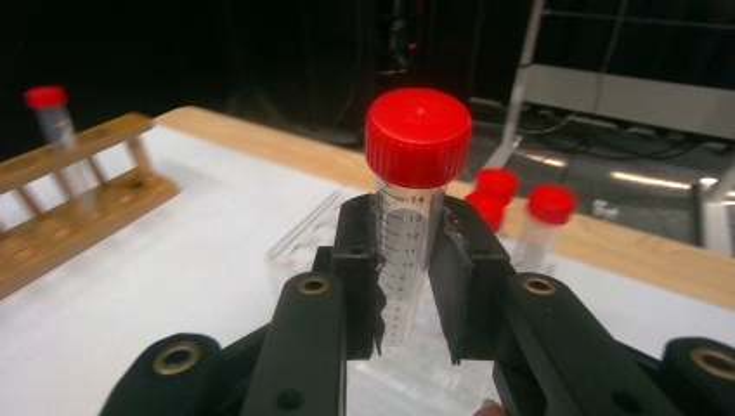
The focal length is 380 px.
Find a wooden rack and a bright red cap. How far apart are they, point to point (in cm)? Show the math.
Wooden rack: pixel (63, 229), depth ≈ 34.0 cm
Bright red cap: pixel (552, 200), depth ≈ 17.8 cm
Gap across the image ≈ 36.5 cm
Depth gap = 34.0 - 17.8 = 16.2 cm
Straight-line distance = √(gap across the image² + depth gap²) = √(36.5² + 16.2²) = 39.9 cm
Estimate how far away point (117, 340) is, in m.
0.266
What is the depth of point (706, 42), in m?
1.452
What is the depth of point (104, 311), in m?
0.286
